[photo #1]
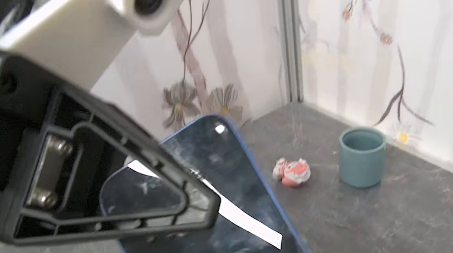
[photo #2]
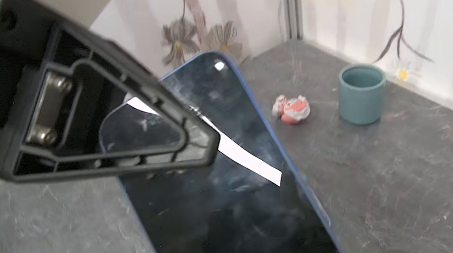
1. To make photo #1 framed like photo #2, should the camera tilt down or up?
Down
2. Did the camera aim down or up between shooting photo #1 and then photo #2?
Down
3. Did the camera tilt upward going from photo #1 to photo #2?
No
